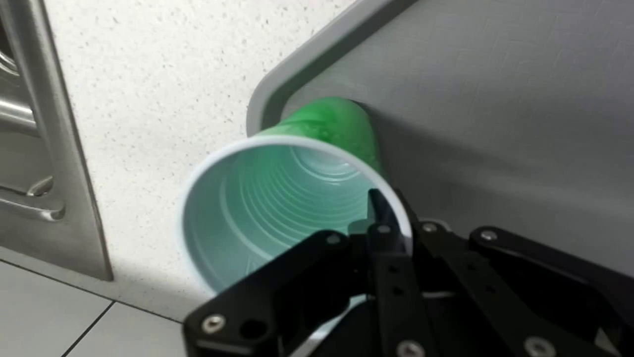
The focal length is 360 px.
How far is the spot at pixel (200,58) from me, looking through this camera, in centimetres? Use a full sentence.

By my estimate, the spot at pixel (200,58) is 25.2 cm from the camera.

is the cup @ (297,198) closer than 9 cm to the camera
Write 1 for yes and 0 for no.

0

Check which of the spot at pixel (587,81) and the spot at pixel (271,68) is farther from the camera. Use a full sentence.

When the spot at pixel (587,81) and the spot at pixel (271,68) are compared by camera distance, the farther is the spot at pixel (271,68).

Guess how far the spot at pixel (550,200) is from the lens. Use centimetres. Use a full sentence.

The spot at pixel (550,200) has a depth from the camera of 22.6 cm.

Report the point-to-point distance between the spot at pixel (208,282) and the cup @ (297,198). Use centimetres. Use a full sentence.

The straight-line distance between the spot at pixel (208,282) and the cup @ (297,198) is 7.8 cm.

What's the depth to the spot at pixel (208,282), in centimetres? Use a full sentence.

In camera coordinates, the spot at pixel (208,282) has a depth of 15.6 cm.

The spot at pixel (246,206) or the spot at pixel (241,327), which one's closer? Use a full sentence.

Of the spot at pixel (241,327) and the spot at pixel (246,206), the lower depth value goes to the spot at pixel (241,327).

What's the as-the-crow-flies distance from the spot at pixel (550,200) to the spot at pixel (587,81), in centimetres? Use a full sentence.

The real-world distance between the spot at pixel (550,200) and the spot at pixel (587,81) is approximately 7.4 cm.

